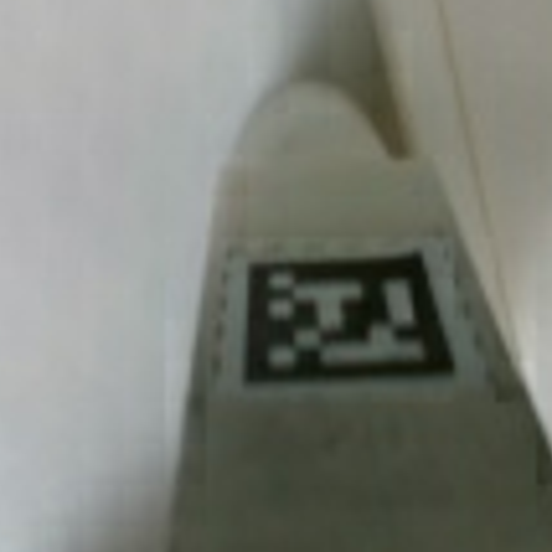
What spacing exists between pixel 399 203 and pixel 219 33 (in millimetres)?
56

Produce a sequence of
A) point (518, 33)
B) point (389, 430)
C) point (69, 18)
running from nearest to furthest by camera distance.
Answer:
point (389, 430) → point (518, 33) → point (69, 18)

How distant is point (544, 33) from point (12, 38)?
88 millimetres

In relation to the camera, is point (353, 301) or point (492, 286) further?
point (492, 286)

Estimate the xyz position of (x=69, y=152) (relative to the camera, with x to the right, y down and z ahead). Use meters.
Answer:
(-0.037, -0.012, 0.146)

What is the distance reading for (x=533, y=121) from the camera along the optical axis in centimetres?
12.1

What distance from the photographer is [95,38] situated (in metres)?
0.143

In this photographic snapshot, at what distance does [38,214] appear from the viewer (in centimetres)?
14.8

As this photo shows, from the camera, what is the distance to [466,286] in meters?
0.082

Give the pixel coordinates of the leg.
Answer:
[358, 528]

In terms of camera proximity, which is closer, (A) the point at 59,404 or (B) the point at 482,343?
(B) the point at 482,343

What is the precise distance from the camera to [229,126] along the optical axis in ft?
0.480

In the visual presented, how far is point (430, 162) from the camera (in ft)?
0.398

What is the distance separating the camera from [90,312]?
0.494 ft

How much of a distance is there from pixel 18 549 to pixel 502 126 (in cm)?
10.0

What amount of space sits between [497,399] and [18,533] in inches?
4.47

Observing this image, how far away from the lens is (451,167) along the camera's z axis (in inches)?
4.83

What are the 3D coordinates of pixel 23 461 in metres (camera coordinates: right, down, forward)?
(-0.047, 0.020, 0.155)
